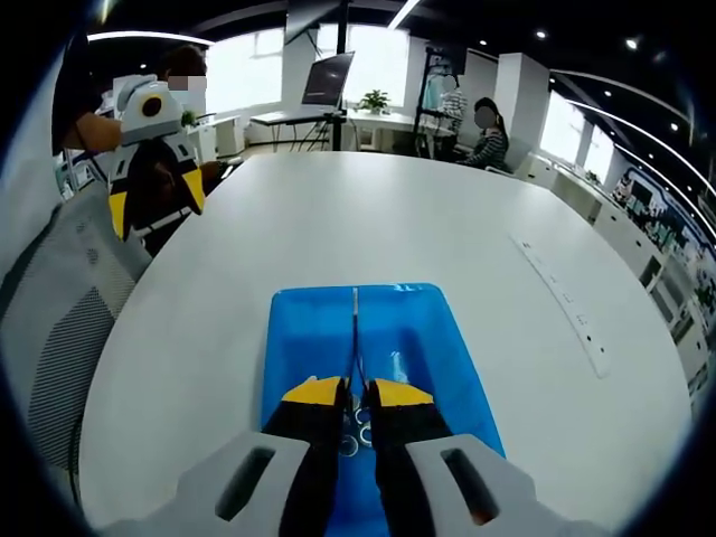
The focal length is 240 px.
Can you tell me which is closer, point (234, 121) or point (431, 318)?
point (431, 318)

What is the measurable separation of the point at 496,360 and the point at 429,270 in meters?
0.130

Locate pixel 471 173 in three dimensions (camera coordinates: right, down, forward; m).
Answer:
(0.356, -0.314, 0.640)

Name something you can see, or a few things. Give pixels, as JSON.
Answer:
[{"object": "tweezers", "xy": [354, 336]}]

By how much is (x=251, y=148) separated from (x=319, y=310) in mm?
4791

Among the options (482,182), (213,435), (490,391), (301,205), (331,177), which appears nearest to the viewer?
(213,435)

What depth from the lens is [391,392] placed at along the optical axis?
9.4cm

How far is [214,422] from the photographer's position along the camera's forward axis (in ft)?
0.405

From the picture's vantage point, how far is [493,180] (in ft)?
2.075

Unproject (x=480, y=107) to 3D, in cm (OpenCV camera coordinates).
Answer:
(104.4, -142.2, 146.1)

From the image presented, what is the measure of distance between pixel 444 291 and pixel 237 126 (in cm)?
454.8

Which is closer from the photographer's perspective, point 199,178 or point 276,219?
point 199,178

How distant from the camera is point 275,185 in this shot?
434 millimetres

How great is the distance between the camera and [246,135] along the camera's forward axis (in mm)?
3661

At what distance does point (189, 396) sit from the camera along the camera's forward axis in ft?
0.436

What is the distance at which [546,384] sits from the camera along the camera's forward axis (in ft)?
0.513

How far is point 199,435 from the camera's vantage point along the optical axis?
0.367 feet

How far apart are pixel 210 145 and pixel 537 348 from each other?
3.965 m
